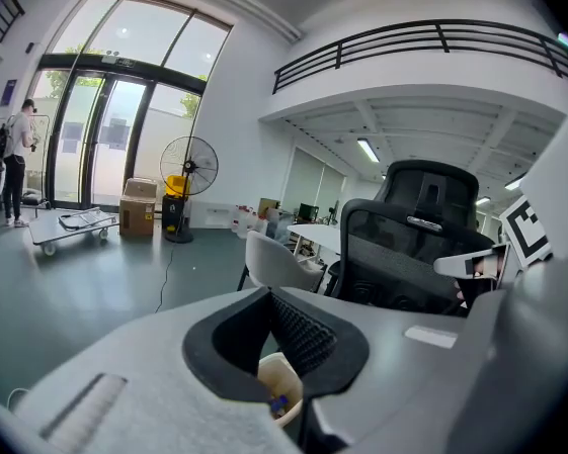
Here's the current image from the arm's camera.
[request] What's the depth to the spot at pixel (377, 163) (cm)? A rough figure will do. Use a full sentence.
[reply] Looking through the camera, the spot at pixel (377, 163) is about 429 centimeters away.
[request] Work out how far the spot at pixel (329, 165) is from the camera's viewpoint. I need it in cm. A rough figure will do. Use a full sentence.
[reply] The spot at pixel (329, 165) sits 506 centimeters from the camera.
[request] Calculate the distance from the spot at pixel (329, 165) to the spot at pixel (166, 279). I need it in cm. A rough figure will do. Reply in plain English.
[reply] Straight-line distance, the spot at pixel (329, 165) to the spot at pixel (166, 279): 545 centimeters.
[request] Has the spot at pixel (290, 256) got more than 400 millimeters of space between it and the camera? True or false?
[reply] True.
